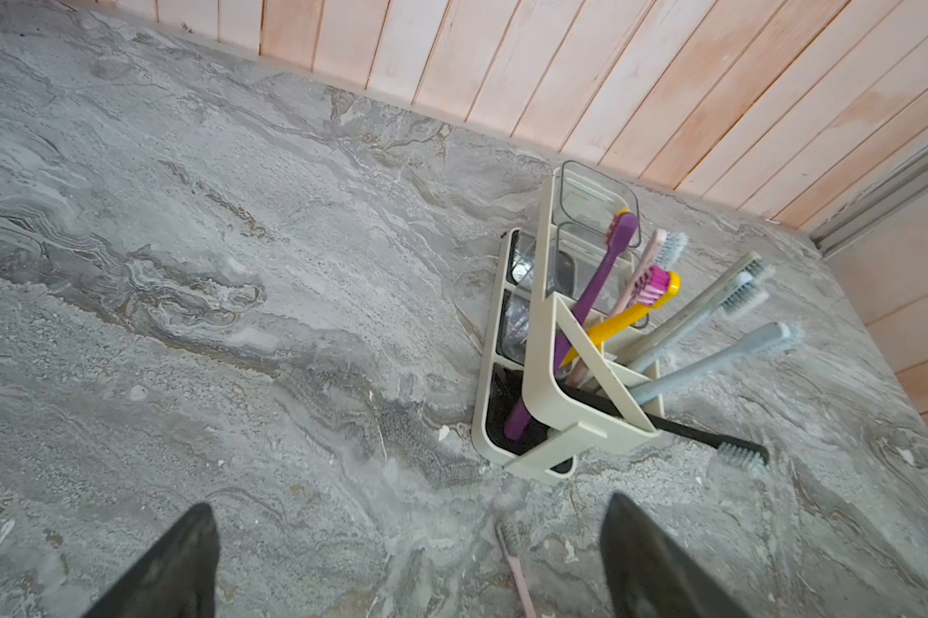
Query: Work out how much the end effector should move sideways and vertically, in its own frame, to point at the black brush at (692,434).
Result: 15.7 centimeters right; 11.3 centimeters down
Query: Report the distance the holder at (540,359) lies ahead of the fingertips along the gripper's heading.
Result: approximately 17.2 centimeters
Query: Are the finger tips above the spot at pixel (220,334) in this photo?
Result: no
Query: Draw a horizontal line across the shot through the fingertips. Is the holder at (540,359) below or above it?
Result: above
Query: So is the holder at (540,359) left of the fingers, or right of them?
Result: right
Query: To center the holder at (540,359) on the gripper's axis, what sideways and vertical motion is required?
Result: 8.2 centimeters right; 10.1 centimeters down
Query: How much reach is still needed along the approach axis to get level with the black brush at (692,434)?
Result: approximately 12.5 centimeters
